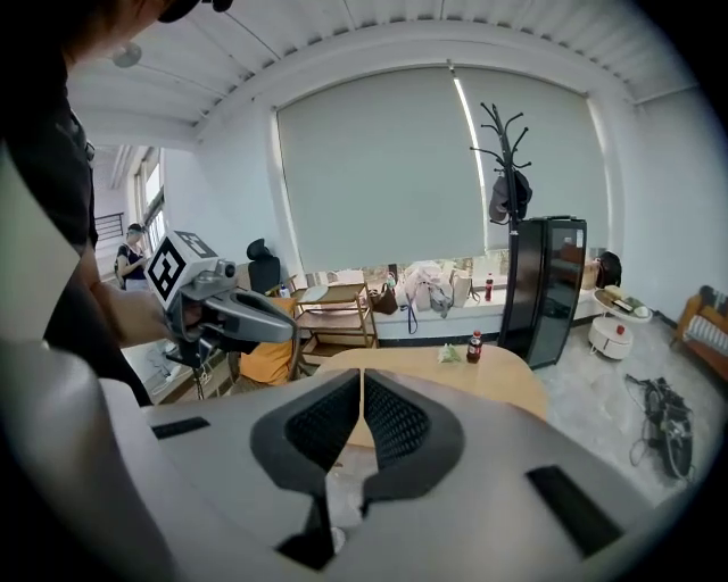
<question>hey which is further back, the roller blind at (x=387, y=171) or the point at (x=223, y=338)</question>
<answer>The roller blind at (x=387, y=171).</answer>
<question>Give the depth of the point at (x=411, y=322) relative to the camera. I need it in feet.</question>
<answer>4.6 feet.</answer>
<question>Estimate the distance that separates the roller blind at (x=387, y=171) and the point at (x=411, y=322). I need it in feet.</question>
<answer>4.2 feet.</answer>
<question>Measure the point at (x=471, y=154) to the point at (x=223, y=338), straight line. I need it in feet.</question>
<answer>5.8 feet.</answer>
